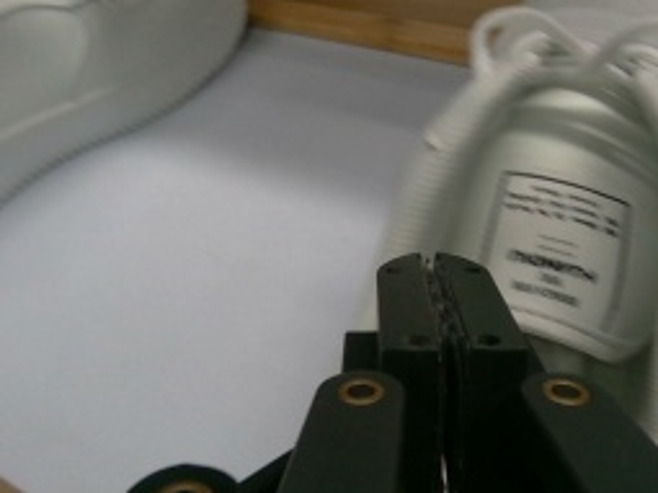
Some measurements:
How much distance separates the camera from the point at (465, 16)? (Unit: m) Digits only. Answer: 0.332
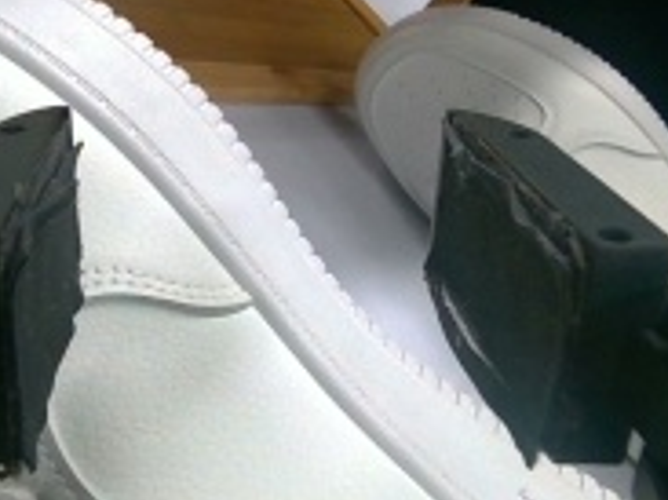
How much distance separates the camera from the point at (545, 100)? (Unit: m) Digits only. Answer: 0.364
